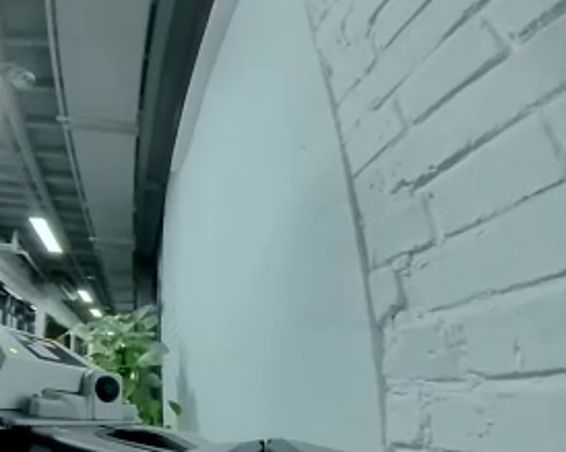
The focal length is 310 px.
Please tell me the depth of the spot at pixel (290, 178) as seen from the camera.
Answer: 21.8in
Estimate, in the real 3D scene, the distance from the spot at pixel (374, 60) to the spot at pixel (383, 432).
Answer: 17.2in
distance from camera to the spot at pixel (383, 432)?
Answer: 10.7in
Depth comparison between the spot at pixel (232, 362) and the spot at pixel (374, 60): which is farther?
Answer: the spot at pixel (232, 362)
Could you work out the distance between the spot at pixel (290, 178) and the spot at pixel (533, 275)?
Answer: 16.5in
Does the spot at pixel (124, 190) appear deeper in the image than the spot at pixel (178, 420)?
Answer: yes
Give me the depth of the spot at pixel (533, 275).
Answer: 7.3in
